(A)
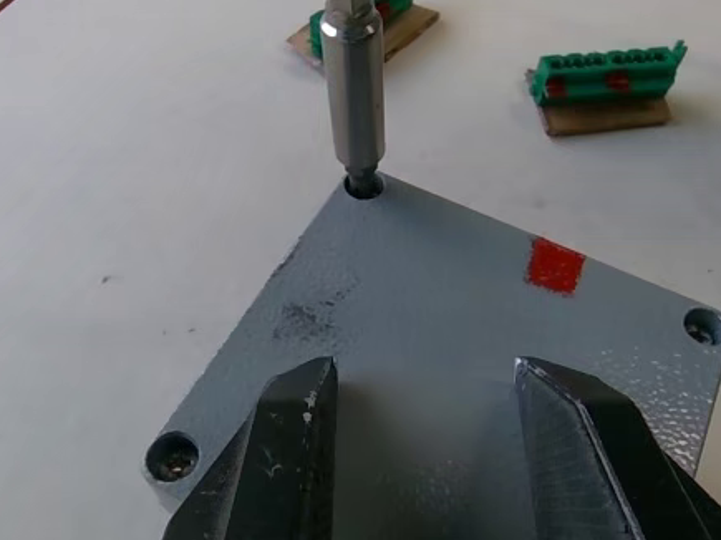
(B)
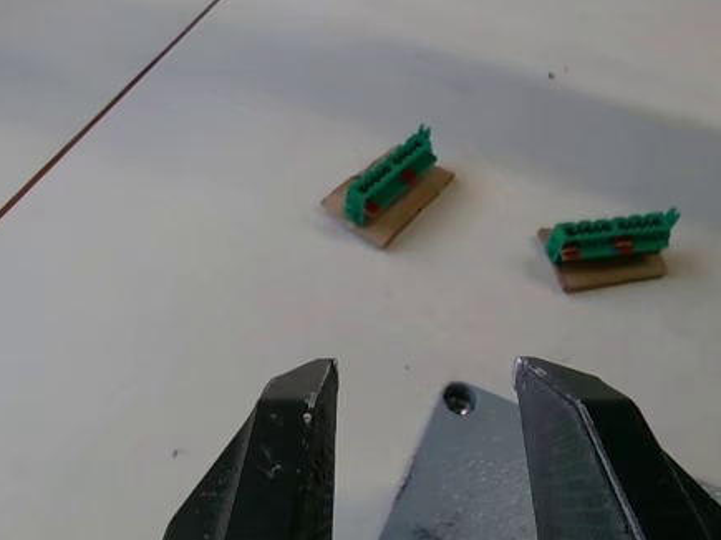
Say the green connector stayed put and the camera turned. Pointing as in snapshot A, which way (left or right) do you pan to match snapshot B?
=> Right.
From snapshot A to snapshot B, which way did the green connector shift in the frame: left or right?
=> Left.
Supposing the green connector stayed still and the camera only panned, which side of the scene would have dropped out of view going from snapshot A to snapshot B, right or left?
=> Left.
